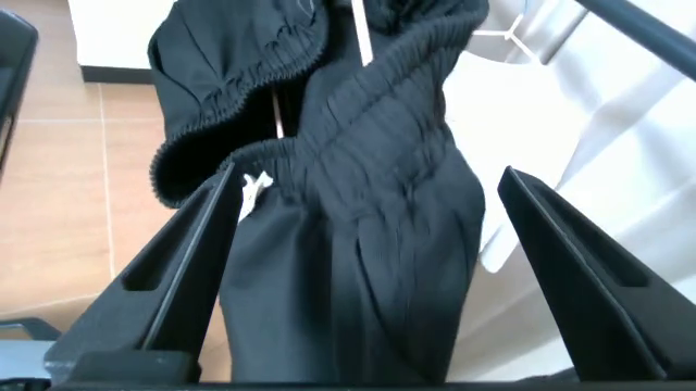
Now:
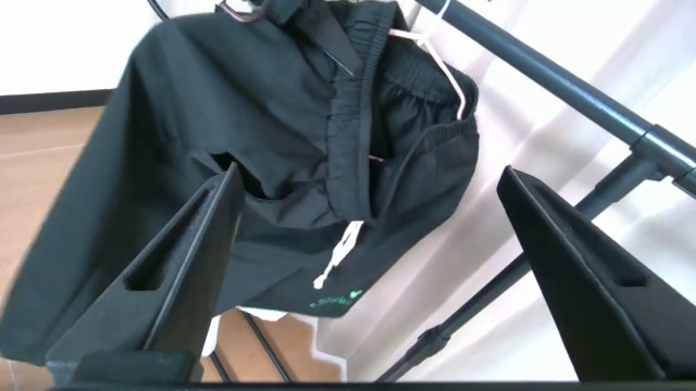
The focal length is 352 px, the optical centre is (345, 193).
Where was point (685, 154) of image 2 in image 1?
out of view
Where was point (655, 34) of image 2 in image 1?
out of view
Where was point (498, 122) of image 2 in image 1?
[650, 163]
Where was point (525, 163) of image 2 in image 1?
[677, 216]
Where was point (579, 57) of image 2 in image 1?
out of view
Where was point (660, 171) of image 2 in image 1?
out of view
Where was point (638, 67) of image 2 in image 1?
out of view
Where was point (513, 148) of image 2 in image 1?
[663, 196]
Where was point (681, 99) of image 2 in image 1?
out of view
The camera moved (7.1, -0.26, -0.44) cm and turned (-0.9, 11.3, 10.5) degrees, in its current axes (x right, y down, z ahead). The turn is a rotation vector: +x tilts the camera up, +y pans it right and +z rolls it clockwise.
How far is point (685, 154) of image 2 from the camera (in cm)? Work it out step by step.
In image 1: out of view, so can't triangulate
Estimated depth ≈ 28.0 cm
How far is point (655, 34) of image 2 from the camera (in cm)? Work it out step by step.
In image 1: out of view, so can't triangulate
Estimated depth ≈ 43.6 cm
